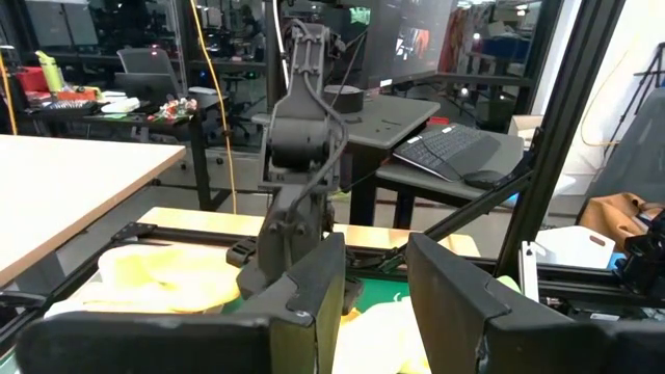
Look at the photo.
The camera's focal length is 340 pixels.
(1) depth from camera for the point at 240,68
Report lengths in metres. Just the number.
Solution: 3.076
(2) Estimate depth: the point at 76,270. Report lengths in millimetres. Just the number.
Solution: 539
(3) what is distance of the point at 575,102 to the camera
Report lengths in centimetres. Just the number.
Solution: 43.1
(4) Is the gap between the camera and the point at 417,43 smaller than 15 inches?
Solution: Nope.
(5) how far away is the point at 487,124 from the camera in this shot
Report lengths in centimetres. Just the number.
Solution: 339.2
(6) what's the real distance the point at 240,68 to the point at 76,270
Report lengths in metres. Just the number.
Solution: 2.865
